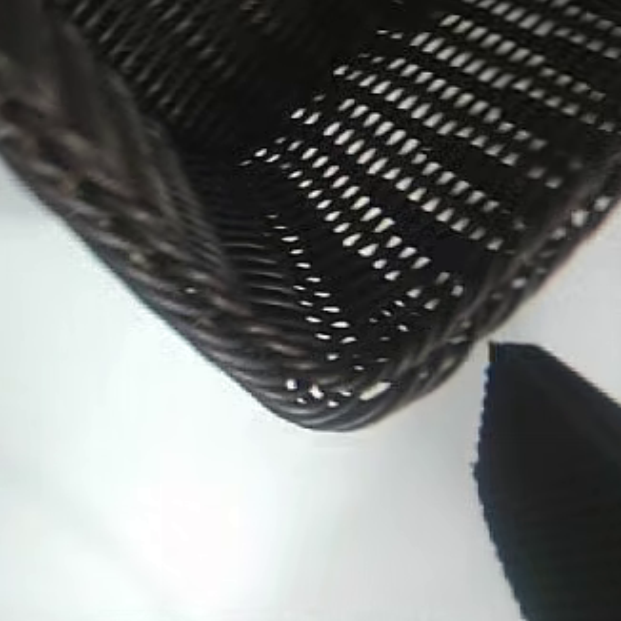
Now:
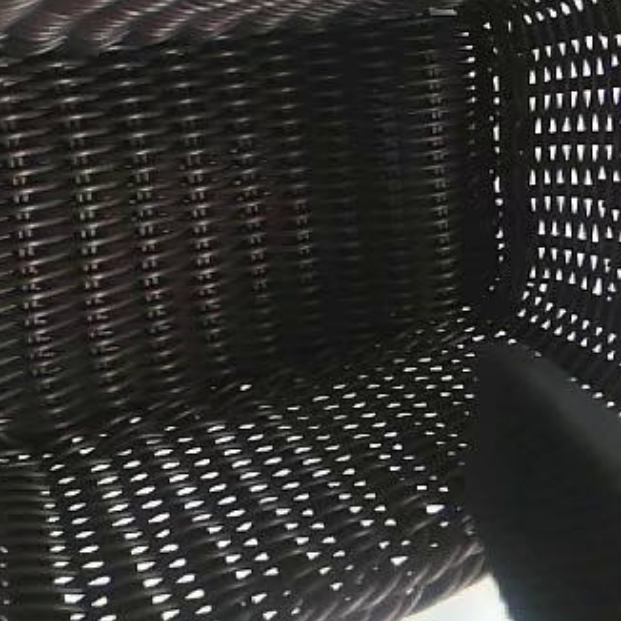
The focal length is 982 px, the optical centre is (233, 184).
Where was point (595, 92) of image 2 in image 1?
out of view
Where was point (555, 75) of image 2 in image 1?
out of view
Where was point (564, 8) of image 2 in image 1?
out of view
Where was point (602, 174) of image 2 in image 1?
out of view
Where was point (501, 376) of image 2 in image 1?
on the gripper
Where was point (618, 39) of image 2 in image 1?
out of view
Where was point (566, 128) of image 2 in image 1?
out of view
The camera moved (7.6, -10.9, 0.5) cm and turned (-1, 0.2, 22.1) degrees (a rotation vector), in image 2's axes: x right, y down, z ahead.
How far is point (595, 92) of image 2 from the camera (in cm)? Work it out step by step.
In image 1: out of view, so can't triangulate
Depth ≈ 32.7 cm
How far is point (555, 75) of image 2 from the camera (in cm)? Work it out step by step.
In image 1: out of view, so can't triangulate
Depth ≈ 33.7 cm
